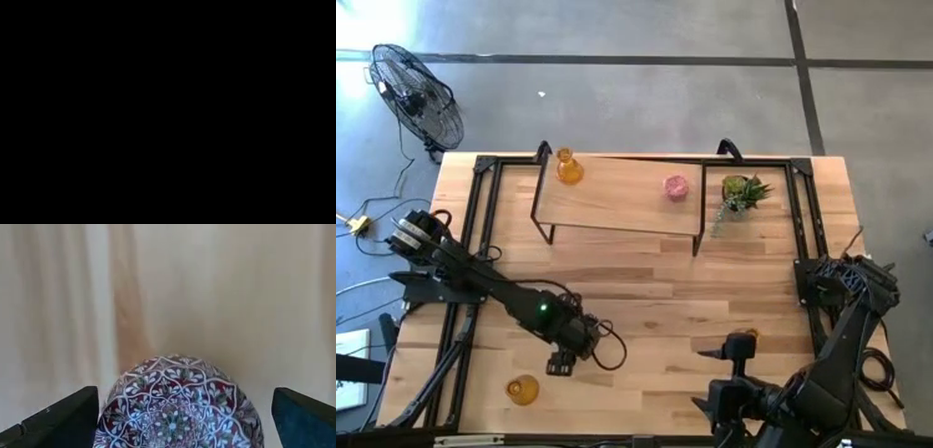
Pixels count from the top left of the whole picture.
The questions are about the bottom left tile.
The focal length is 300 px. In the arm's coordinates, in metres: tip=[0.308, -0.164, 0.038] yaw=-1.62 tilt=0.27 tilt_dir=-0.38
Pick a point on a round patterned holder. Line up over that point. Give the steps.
Round patterned holder: pixel (181, 434)
Spot straight below the gripper: (187, 406)
Error right in the picture ≈ -0.004 m
Error up in the picture ≈ -0.006 m
Picture right, in the arm's axes = (cos(yaw), sin(yaw)) = (cos(-1.62), sin(-1.62)) = (-0.049, -0.999)
Picture up, in the arm's axes = (-sin(yaw), cos(yaw)) = (0.999, -0.049)
Move = error right × picture right + error up × picture up = -0.004 × (-0.049, -0.999) + (-0.006) × (0.999, -0.049) = (-0.006, 0.004) m
New position = tip + move = (0.308, -0.164) + (-0.006, 0.004) = (0.302, -0.160) m
Distance to move = √((-0.006)² + 0.004²) = 0.007 m
Lined up to begin with (within 0.02 m)? 0.007 < 0.02, so yes
